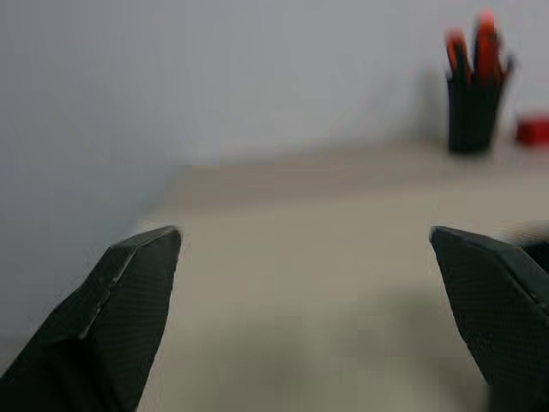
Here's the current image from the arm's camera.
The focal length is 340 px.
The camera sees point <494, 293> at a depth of 7 cm.
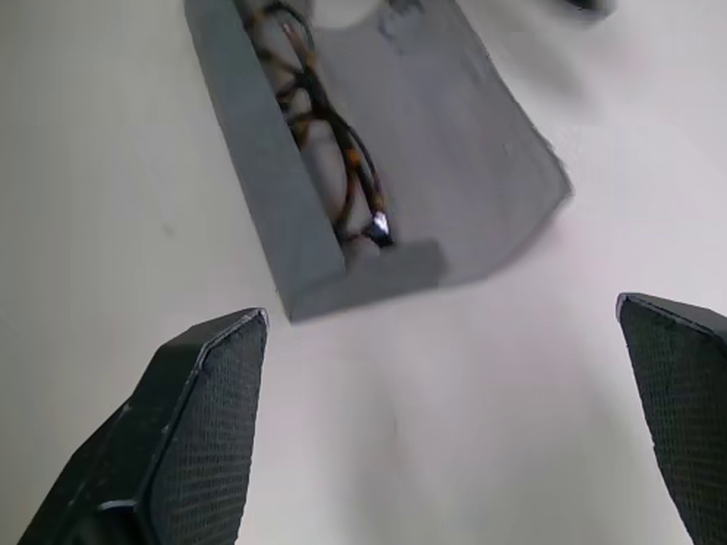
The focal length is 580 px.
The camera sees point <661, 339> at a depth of 9 cm.
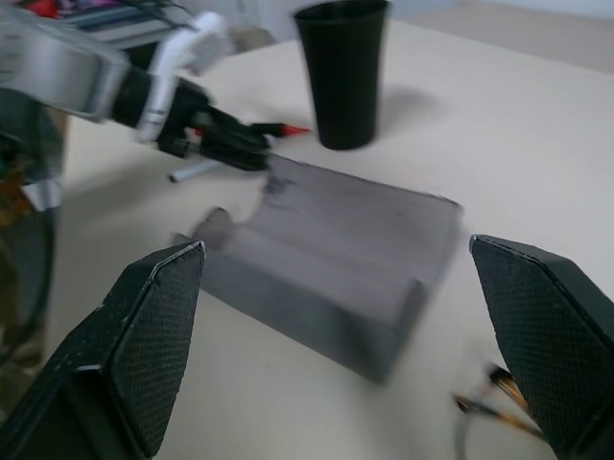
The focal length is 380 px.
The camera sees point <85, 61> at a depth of 26 cm.
